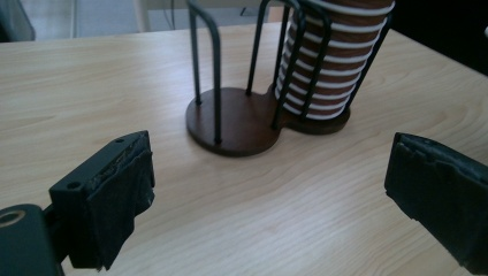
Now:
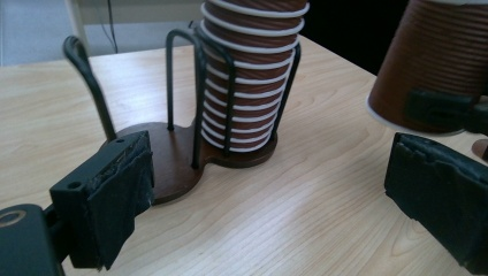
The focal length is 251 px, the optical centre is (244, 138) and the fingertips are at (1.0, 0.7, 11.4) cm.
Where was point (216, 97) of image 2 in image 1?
[304, 61]
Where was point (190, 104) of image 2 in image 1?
[263, 75]
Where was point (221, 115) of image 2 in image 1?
[305, 80]
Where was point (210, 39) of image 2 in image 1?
[308, 2]
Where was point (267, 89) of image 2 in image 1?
[355, 54]
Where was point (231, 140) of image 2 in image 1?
[310, 106]
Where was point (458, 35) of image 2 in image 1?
out of view
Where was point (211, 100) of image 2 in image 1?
[296, 65]
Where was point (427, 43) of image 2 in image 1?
out of view
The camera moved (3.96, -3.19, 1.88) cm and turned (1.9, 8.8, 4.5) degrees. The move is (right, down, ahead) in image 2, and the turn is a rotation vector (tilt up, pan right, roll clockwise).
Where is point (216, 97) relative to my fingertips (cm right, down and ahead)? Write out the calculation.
Match in image 1: (304, 61)
Lens distortion: small
Corrected for the turn = (304, 61) rotated by (-1.9, -8.8, -4.5) degrees = (258, 69)
Disparity in x = 258 - 216 = 42 px
Pixels from centre = 258 - 244 = 14 px
Depth = (focal length * move right - pixels from centre * move ahead) / disparity = (251 * 3.96 - 14 * 1.88) / 42 = (993.96 - 26.32) / 42 = 967.64 / 42 = 23.0 cm
Right of the camera = (x - centre x) * depth / focal length = (216 - 244) * 23.0 / 251 = -2.6 cm
Down from the camera = (y - centre y) * depth / focal length = (97 - 138) * 23.0 / 251 = -3.8 cm
From the fingertips = (right, down, depth) - fingertips = (-2.6, -3.8, 23.0) - (1.0, 0.7, 11.4) = (-3.6, -4.5, 11.6) cm
Between the fingers? no
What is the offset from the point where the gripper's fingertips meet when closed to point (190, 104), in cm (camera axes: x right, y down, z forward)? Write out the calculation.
Match in image 1: (263, 75)
Lens distortion: small
Corrected for the turn = (263, 75) rotated by (-1.9, -8.8, -4.5) degrees = (220, 84)
Disparity in x = 220 - 190 = 30 px
Pixels from centre = 220 - 244 = -24 px
Depth = (focal length * move right - pixels from centre * move ahead) / disparity = (251 * 3.96 - (-24) * 1.88) / 30 = (993.96 - (-45.12)) / 30 = 1039.08 / 30 = 34.6 cm
Right of the camera = (x - centre x) * depth / focal length = (190 - 244) * 34.6 / 251 = -7.4 cm
Down from the camera = (y - centre y) * depth / focal length = (104 - 138) * 34.6 / 251 = -4.7 cm
From the fingertips = (right, down, depth) - fingertips = (-7.4, -4.7, 34.6) - (1.0, 0.7, 11.4) = (-8.4, -5.4, 23.2) cm
Between the fingers? no
